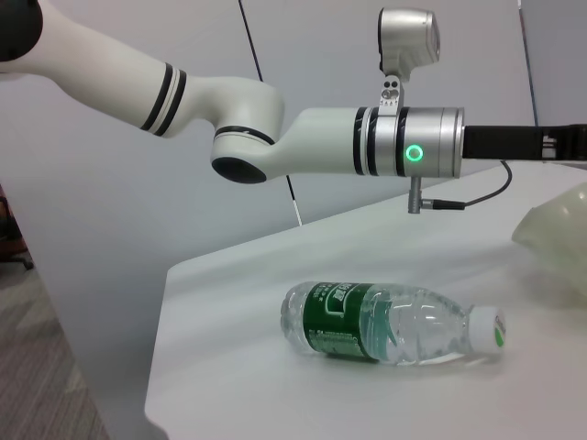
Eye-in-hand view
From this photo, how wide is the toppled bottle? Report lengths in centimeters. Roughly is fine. 6
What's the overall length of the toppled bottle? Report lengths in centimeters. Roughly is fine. 18
